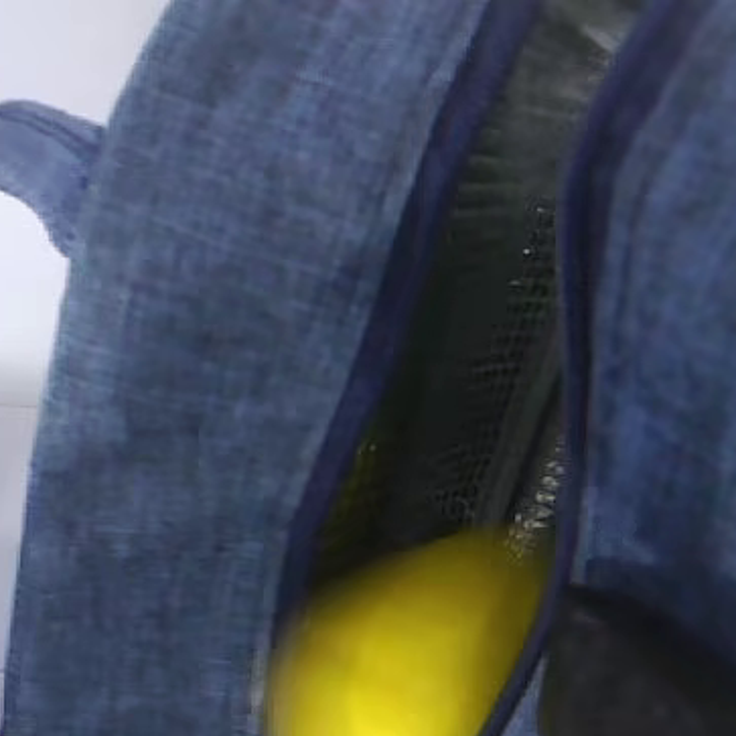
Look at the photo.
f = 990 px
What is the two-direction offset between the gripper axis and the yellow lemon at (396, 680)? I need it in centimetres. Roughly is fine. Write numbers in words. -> right two centimetres, down one centimetre
